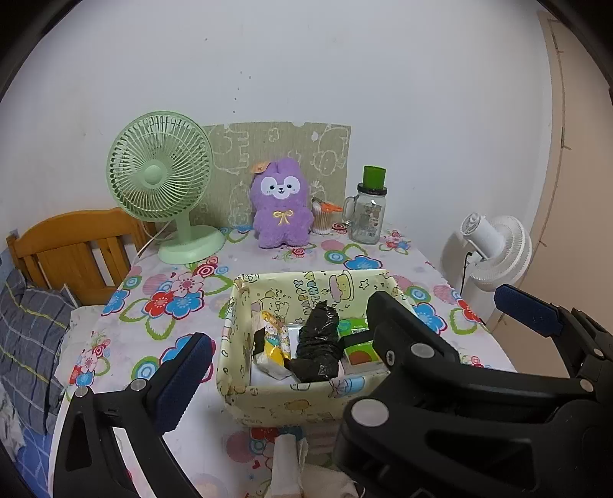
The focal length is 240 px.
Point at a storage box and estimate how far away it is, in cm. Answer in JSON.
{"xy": [290, 296], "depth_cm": 28.9}
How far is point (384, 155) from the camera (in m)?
0.584
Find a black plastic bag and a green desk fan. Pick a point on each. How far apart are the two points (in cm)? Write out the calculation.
Black plastic bag: pixel (318, 351), depth ≈ 23.8 cm
Green desk fan: pixel (160, 158), depth ≈ 30.4 cm
Difference in the image plane ≈ 37.2 cm
Depth difference = 30.4 - 23.8 = 6.6 cm
Straight-line distance = √(difference in the image plane² + depth difference²) = √(37.2² + 6.6²) = 37.8 cm
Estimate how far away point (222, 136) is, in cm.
49.2
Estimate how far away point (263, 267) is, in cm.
46.3
